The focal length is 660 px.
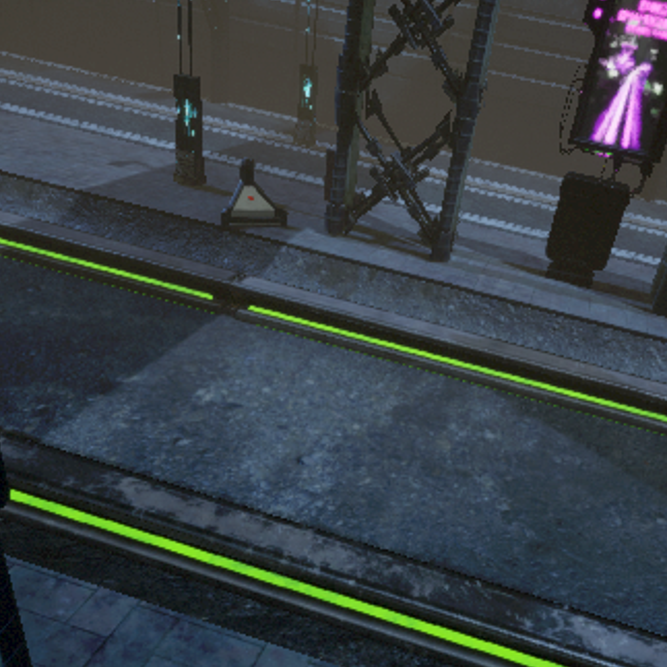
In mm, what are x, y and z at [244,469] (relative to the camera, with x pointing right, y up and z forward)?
(-1250, -2031, 9607)

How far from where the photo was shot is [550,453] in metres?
10.7

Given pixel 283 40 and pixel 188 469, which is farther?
pixel 283 40

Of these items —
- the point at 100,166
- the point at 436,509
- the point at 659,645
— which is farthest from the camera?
the point at 100,166

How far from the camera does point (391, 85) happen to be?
2802cm

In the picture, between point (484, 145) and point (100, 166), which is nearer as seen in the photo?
point (100, 166)

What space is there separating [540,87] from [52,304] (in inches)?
776

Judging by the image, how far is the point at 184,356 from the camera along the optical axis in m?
12.5

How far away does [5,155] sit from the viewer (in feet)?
61.3

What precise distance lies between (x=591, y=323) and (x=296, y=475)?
748 cm

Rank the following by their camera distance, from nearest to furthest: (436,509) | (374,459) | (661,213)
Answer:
(436,509) → (374,459) → (661,213)

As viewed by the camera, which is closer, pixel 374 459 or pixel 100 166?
pixel 374 459

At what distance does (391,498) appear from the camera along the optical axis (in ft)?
30.4

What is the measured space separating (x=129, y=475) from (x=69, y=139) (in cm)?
1556

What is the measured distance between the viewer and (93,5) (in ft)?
103

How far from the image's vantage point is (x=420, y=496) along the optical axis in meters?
9.36

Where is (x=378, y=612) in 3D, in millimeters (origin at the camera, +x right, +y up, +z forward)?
(514, -3161, 7040)

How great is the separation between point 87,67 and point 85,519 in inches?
1141

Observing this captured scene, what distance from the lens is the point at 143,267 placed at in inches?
585

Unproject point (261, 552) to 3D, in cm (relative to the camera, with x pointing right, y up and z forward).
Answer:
(-78, -244, 711)

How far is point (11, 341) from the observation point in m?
12.3

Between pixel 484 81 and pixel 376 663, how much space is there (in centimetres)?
1215

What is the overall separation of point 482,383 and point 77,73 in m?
25.9
